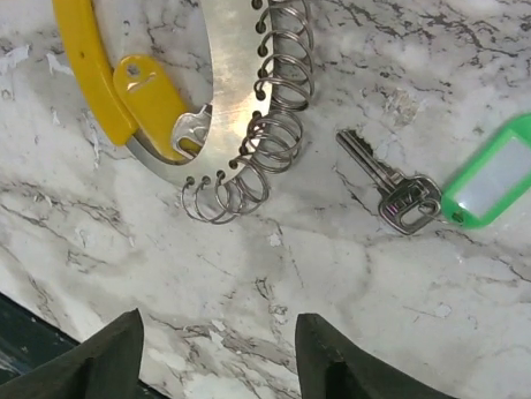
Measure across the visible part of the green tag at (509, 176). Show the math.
Actual span ≈ 2.2 cm
Edges: (482, 149), (524, 191)
Apparent span = √((524 − 482)² + (191 − 149)²) = 59 px
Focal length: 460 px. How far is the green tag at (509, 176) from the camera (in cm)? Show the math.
Distance = focal length × actual span ÷ apparent span = 460 × 2.2 ÷ 59 = 17.2 cm
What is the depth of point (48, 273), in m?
0.288
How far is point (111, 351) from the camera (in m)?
0.109
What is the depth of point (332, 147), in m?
0.185
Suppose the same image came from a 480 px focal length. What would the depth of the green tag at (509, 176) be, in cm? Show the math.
Distance = focal length × actual span ÷ apparent span = 480 × 2.2 ÷ 59 = 17.9 cm
